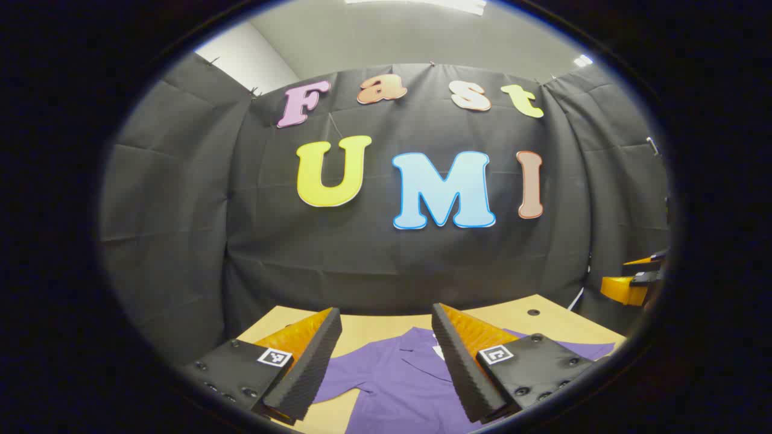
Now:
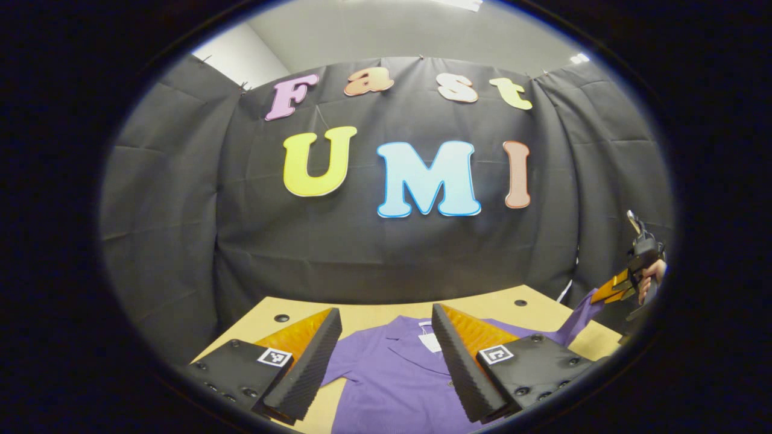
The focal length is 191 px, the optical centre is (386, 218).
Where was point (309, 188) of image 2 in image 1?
[323, 199]
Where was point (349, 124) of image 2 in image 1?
[363, 133]
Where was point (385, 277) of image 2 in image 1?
[399, 288]
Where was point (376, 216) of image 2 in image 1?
[391, 228]
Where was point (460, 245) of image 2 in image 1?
[475, 256]
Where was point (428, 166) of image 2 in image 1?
[443, 177]
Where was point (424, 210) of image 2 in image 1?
[440, 221]
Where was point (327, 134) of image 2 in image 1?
[341, 143]
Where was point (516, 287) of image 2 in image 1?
[529, 296]
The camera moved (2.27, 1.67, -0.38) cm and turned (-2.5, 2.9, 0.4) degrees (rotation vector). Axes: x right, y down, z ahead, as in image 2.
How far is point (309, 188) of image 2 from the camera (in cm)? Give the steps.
Same point in image 1: (323, 199)
Lens distortion: small
Corrected for the turn = (323, 199) rotated by (2.5, -2.9, -0.4) degrees = (312, 191)
Parallax in x = 312 − 309 = 3 px, too small to triangulate
Depth by eye ≈ 76.2 cm
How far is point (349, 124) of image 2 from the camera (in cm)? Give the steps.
Same point in image 1: (363, 133)
Lens distortion: too large to triangulate
Depth by eye ≈ 79.4 cm
